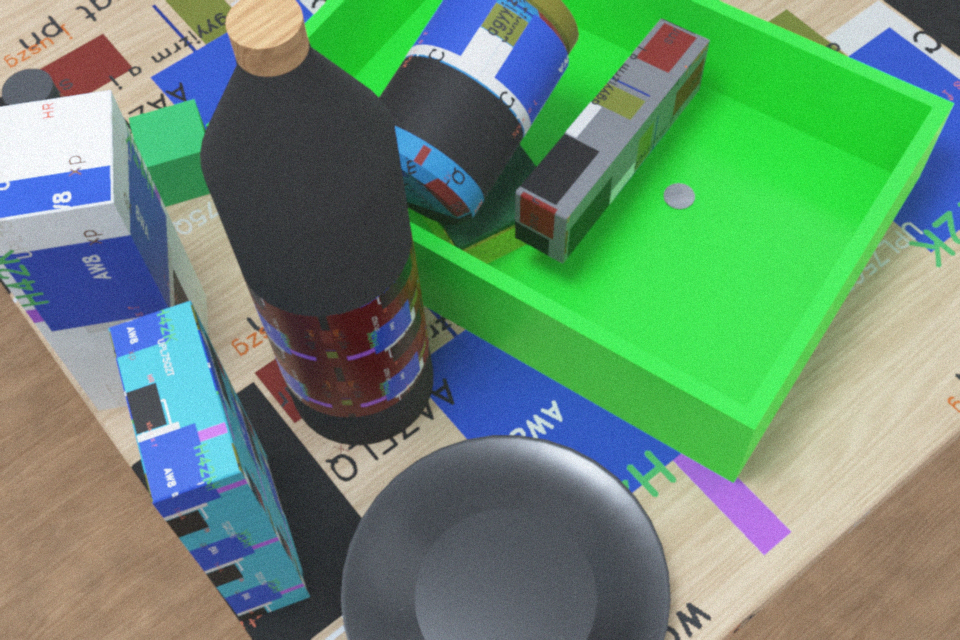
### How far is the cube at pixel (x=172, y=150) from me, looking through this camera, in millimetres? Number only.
772

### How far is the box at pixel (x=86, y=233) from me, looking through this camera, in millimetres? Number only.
576

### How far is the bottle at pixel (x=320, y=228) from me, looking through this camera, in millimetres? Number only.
515

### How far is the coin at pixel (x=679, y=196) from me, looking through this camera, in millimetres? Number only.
787

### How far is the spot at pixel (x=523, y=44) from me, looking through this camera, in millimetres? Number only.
688

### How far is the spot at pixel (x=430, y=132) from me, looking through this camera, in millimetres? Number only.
671

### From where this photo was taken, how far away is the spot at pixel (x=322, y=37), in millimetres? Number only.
790

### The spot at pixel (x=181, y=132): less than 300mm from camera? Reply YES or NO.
NO

